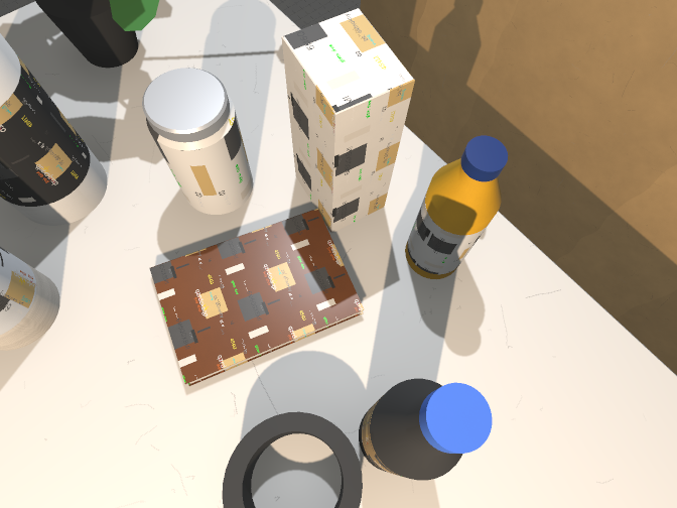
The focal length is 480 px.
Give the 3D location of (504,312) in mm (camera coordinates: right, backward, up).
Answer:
(166, -470, -59)

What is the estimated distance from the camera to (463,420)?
0.691 feet

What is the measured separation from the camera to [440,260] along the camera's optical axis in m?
0.436

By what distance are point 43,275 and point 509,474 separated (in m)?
0.458

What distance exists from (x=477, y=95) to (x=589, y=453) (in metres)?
0.716

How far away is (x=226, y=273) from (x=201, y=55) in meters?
0.288

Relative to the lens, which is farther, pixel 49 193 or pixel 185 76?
pixel 49 193

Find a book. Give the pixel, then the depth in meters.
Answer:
(253,294), 0.456 meters

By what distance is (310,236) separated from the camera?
48.1 cm

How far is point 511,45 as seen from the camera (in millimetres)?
799

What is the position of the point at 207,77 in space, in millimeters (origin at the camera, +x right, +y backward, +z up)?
(-106, -397, 144)

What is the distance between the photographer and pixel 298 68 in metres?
0.347

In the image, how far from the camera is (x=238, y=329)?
1.455 ft

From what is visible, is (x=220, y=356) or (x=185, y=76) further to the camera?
(x=220, y=356)

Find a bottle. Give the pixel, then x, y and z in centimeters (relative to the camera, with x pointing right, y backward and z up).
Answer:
(456, 209), at (9.0, -35.9, 3.4)

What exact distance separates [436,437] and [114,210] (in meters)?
0.419

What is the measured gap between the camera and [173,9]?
611 millimetres

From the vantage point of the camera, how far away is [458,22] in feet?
2.818

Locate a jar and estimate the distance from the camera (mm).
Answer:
[199, 138], 387 mm
